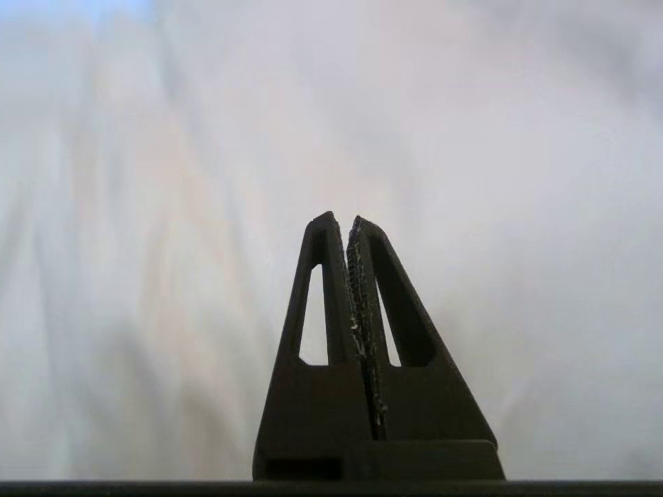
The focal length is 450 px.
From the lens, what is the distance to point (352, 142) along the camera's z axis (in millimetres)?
324

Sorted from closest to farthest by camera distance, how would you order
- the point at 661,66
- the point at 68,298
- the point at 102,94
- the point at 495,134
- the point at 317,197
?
the point at 68,298 < the point at 317,197 < the point at 495,134 < the point at 102,94 < the point at 661,66

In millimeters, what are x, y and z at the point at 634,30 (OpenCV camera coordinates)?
(359, -259, 540)

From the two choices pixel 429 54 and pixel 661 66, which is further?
pixel 661 66

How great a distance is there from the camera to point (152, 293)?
23.9 centimetres

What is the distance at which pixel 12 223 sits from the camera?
0.257 meters

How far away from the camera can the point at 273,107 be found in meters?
0.352

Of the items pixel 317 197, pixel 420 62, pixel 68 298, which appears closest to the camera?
pixel 68 298

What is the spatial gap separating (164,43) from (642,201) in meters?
0.451

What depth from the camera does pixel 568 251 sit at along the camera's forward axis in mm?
293

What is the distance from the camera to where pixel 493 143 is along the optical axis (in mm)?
320

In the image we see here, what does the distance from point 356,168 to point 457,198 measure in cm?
7.0

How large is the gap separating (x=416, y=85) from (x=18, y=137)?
0.300 m

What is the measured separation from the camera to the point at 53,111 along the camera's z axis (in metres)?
0.328

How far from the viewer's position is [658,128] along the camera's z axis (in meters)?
0.352

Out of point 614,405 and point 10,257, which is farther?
point 614,405

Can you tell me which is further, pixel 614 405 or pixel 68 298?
pixel 614 405

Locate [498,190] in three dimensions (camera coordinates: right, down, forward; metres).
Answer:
(0.110, -0.039, 0.298)

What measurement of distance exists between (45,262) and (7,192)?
63mm

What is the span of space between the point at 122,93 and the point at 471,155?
28.5 centimetres

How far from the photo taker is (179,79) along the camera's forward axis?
1.284 ft

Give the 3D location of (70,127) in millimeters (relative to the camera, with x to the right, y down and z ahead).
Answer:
(-190, -88, 315)

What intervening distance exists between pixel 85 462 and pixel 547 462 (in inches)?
11.14
